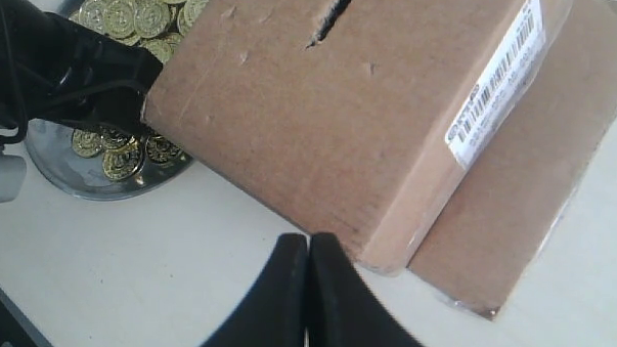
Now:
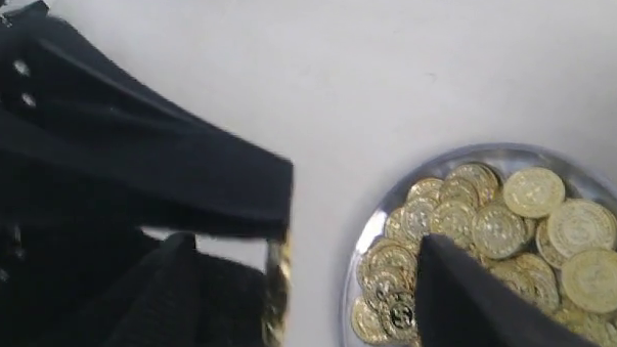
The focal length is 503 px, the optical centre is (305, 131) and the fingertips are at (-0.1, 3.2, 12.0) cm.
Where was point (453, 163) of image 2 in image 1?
out of view
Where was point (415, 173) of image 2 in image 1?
out of view
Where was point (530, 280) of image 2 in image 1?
[170, 50]
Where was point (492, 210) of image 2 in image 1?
[149, 2]
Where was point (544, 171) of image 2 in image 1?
out of view
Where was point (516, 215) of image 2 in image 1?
[164, 4]
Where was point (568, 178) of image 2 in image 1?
out of view
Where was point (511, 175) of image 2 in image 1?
out of view
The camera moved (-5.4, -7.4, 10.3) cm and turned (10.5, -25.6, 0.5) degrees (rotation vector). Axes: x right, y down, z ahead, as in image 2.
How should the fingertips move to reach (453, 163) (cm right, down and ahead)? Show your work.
Match in image 1: out of view, so can't triangulate
Depth by eye ≈ 35.6 cm
Right of the camera = (x − centre x) × depth ÷ focal length = (453 − 305) × 35.6 ÷ 503 = 10.5 cm
Down from the camera = (y − centre y) × depth ÷ focal length = (163 − 131) × 35.6 ÷ 503 = 2.3 cm
Offset = (right, down, depth) − fingertips = (10.5, 2.3, 35.6) − (-0.1, 3.2, 12.0) = (10.6, -0.9, 23.6) cm
Is that point where the fingertips would close? no
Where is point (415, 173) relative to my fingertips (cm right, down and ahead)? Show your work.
Match in image 1: out of view, so can't triangulate
Depth by eye ≈ 37.3 cm
Right of the camera = (x − centre x) × depth ÷ focal length = (415 − 305) × 37.3 ÷ 503 = 8.2 cm
Down from the camera = (y − centre y) × depth ÷ focal length = (173 − 131) × 37.3 ÷ 503 = 3.1 cm
Offset = (right, down, depth) − fingertips = (8.2, 3.1, 37.3) − (-0.1, 3.2, 12.0) = (8.3, -0.1, 25.3) cm
Is that point where the fingertips would close? no
